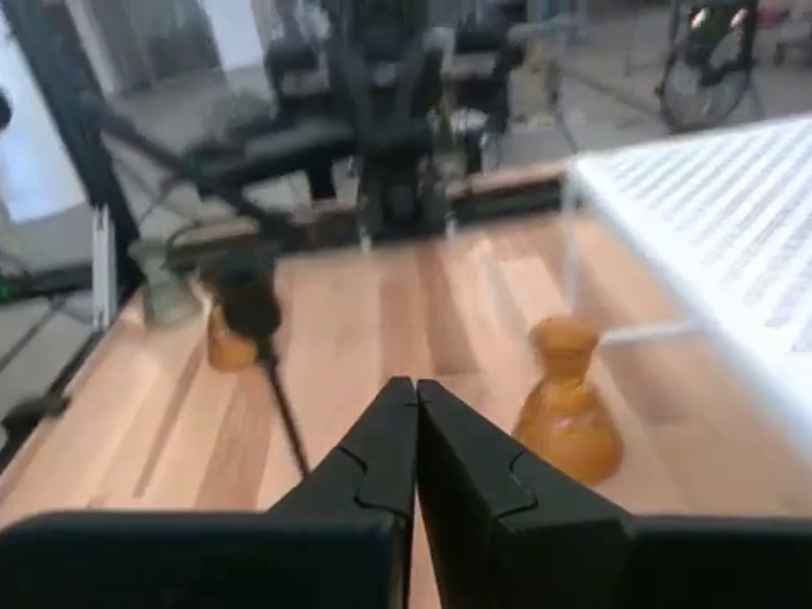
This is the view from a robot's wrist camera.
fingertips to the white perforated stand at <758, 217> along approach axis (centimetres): 16.3
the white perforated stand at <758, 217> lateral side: right
